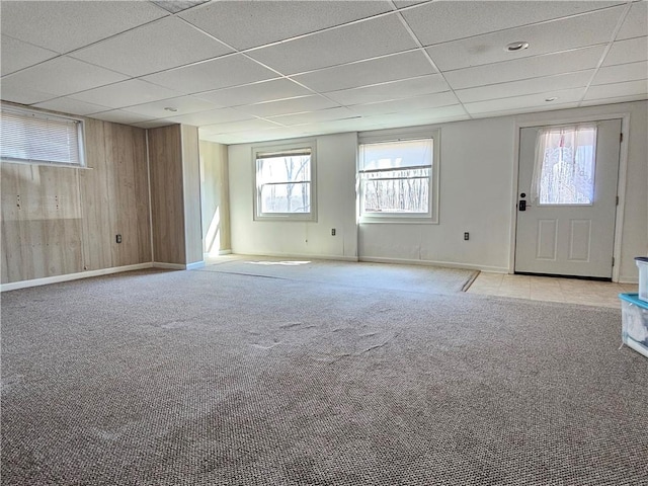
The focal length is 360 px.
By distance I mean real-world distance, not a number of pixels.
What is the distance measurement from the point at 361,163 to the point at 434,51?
10.8ft

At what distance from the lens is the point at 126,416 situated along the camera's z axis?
166 cm

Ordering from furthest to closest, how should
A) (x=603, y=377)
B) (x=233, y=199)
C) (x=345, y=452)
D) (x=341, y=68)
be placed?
(x=233, y=199)
(x=341, y=68)
(x=603, y=377)
(x=345, y=452)

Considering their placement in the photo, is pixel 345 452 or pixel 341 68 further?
pixel 341 68

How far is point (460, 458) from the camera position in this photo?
1362mm

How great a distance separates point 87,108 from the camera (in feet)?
14.7

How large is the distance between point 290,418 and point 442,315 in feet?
6.33

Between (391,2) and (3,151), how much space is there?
14.8 feet

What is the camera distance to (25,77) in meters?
3.33

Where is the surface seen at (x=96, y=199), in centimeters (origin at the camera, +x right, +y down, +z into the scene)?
(-320, -61, 514)

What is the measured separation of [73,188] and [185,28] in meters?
3.48

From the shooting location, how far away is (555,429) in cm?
153

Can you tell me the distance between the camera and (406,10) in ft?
7.32

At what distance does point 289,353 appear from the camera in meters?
2.35

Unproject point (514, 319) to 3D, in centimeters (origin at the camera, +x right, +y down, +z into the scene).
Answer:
(158, 63, 302)

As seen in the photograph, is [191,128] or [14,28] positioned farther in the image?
[191,128]

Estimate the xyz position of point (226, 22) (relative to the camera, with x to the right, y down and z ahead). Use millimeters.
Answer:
(-628, -1414, 2344)

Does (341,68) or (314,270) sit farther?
(314,270)

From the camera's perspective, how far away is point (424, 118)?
5113 mm

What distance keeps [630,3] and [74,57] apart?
3.83 m

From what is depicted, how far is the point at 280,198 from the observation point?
6.94 metres

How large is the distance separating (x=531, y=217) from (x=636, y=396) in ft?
11.7

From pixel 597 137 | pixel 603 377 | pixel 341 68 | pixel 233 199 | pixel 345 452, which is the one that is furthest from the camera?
pixel 233 199
